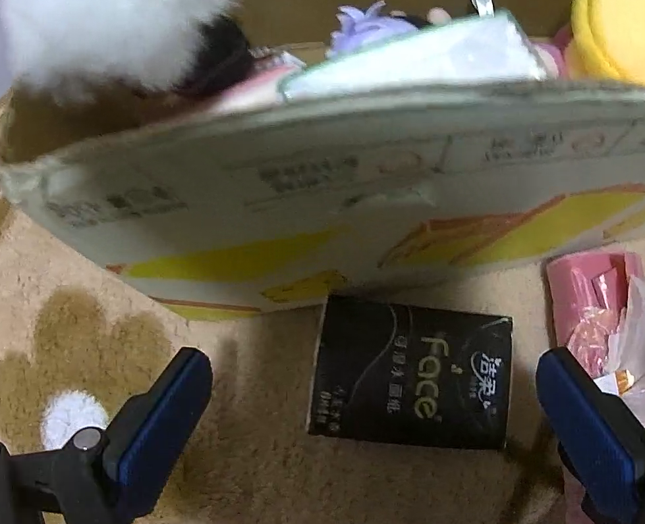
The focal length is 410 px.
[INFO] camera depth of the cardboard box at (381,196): 7.5 centimetres
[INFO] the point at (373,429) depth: 11.5 centimetres
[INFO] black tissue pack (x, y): (414,380)
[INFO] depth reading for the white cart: no white cart visible
